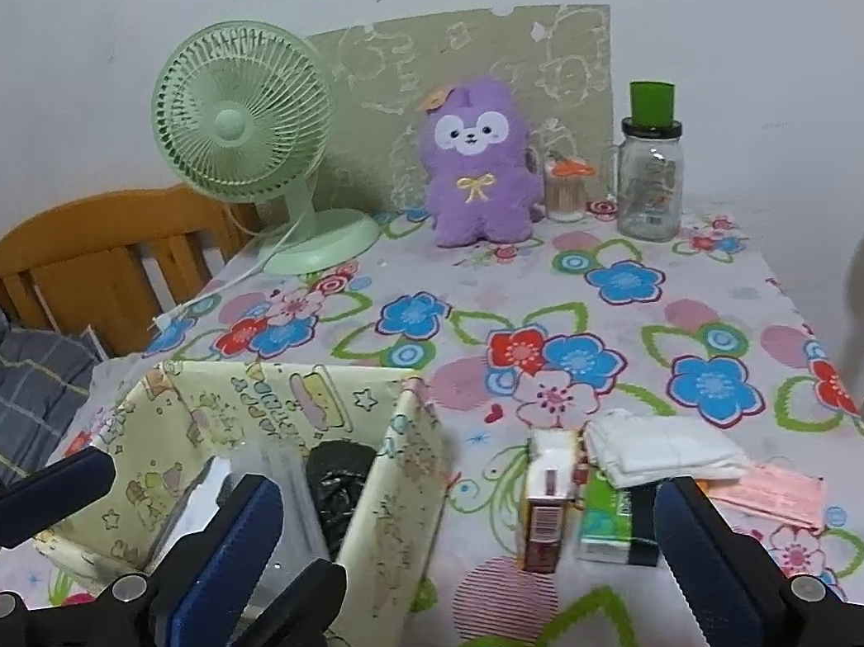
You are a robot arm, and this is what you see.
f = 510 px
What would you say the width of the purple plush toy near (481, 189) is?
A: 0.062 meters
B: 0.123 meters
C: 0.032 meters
B
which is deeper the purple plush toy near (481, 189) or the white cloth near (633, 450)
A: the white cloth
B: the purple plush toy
B
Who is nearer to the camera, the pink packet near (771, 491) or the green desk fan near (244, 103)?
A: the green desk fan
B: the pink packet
B
